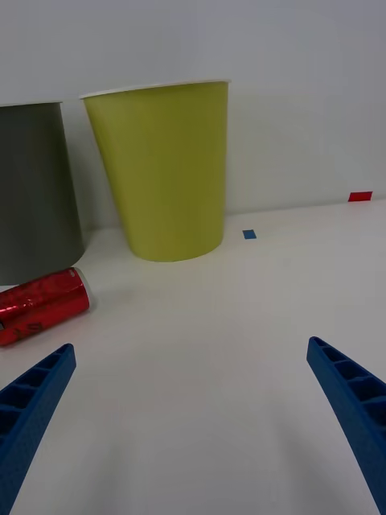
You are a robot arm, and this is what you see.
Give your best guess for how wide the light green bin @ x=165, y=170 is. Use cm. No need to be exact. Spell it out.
seventeen centimetres

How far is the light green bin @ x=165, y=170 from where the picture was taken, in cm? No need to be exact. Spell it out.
thirty-nine centimetres

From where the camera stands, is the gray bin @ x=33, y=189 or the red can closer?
the red can

